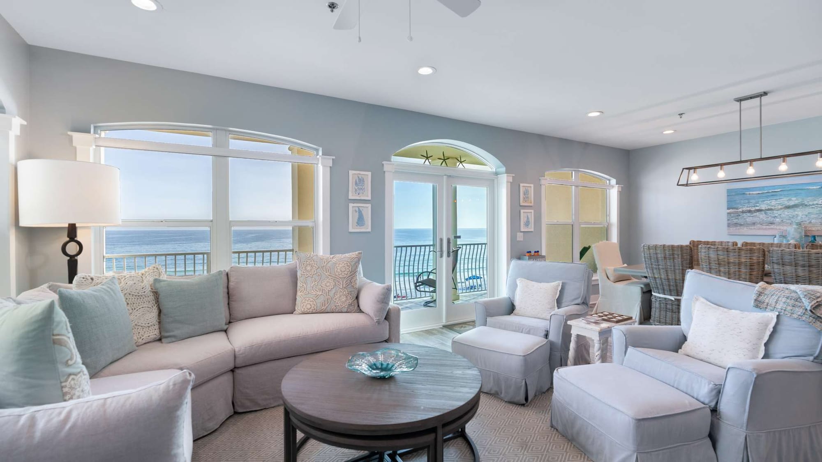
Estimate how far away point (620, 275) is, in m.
4.73
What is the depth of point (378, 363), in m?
1.94
